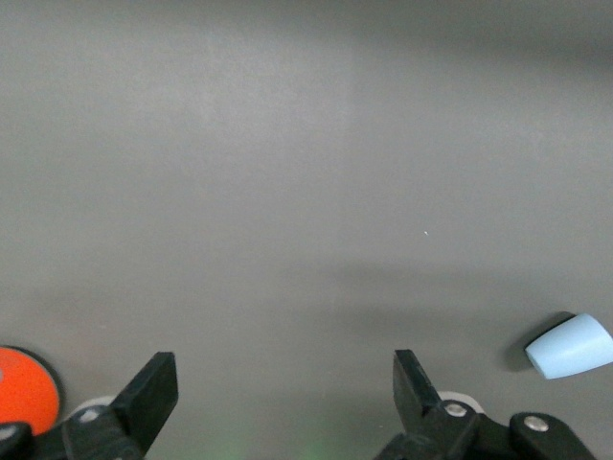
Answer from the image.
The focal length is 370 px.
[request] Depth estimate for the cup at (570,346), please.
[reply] approx. 54.7 cm
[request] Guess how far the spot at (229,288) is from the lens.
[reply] approx. 59.9 cm
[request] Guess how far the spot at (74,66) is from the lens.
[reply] approx. 53.6 cm
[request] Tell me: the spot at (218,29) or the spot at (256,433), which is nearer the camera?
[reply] the spot at (218,29)
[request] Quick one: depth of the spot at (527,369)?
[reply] approx. 62.5 cm
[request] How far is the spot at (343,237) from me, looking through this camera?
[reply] approx. 58.3 cm
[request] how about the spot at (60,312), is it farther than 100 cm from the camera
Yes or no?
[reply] no
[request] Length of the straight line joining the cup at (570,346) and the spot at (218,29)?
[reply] approx. 69.2 cm
